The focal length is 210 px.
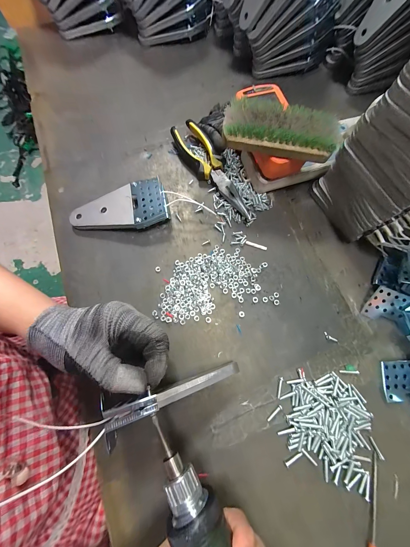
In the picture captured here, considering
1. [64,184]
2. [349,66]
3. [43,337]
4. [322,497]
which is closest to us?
[43,337]

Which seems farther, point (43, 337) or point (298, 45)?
point (298, 45)

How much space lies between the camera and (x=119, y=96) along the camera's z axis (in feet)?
1.357

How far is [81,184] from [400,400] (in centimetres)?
52.2

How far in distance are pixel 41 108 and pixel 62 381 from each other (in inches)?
18.45

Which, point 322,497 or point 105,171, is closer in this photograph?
point 322,497

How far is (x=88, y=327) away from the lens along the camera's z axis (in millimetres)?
189

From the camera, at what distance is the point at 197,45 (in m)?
0.455

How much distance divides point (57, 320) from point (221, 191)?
0.263 meters

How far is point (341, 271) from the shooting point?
11.91 inches

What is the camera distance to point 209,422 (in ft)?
0.782

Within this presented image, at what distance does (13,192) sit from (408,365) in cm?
180.3

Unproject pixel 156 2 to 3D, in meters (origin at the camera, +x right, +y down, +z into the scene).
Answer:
(-0.089, -0.498, 0.391)

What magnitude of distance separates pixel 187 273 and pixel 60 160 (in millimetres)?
285

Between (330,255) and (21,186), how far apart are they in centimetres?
167.0

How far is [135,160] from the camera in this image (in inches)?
13.82

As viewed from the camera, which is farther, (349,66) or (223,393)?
(349,66)

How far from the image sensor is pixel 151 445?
9.16 inches

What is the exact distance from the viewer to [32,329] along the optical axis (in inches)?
7.74

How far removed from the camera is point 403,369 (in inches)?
10.17

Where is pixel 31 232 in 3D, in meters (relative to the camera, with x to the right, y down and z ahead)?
(-0.974, -0.228, 1.189)

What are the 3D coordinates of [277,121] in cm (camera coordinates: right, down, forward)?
(8.2, -17.1, 23.9)

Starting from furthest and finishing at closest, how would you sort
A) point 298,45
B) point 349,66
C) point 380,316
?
1. point 349,66
2. point 298,45
3. point 380,316
